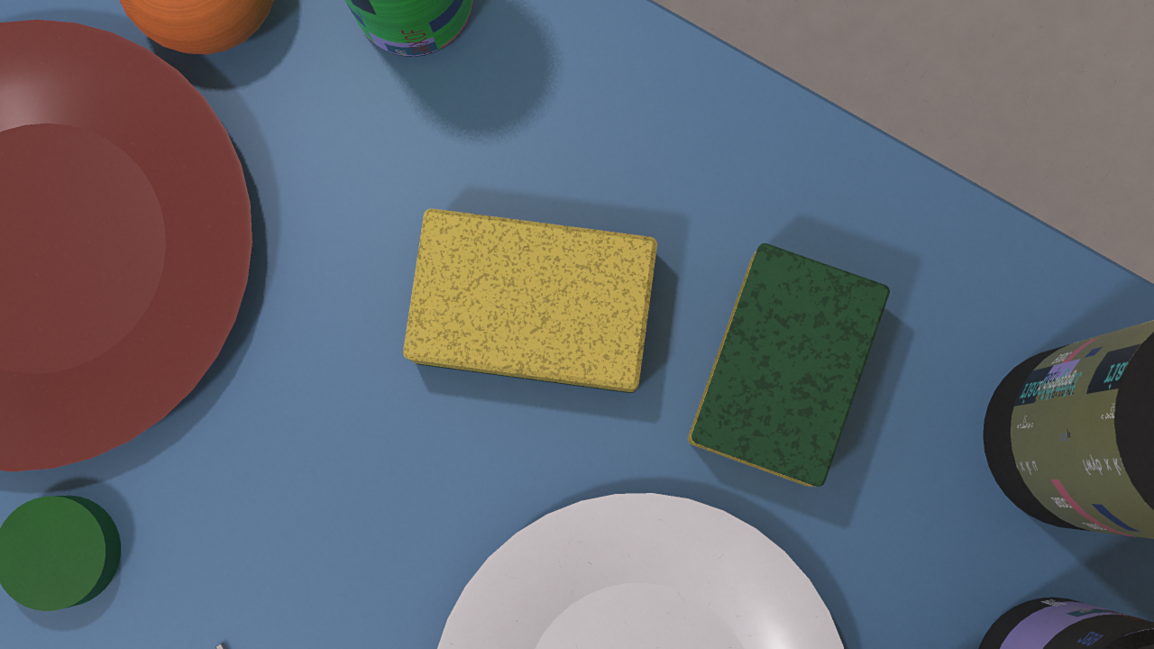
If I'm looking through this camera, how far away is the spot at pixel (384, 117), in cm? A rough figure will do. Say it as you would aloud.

fifty-nine centimetres

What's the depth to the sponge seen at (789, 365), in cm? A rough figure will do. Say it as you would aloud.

fifty-four centimetres

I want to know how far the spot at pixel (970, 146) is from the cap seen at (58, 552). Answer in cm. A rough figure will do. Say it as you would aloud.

one hundred nine centimetres

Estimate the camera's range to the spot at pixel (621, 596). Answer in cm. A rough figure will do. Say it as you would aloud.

fifty-six centimetres

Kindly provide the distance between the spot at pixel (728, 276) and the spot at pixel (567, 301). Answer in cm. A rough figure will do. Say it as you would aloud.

eight centimetres

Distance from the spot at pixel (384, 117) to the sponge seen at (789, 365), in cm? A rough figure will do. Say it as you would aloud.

twenty-one centimetres

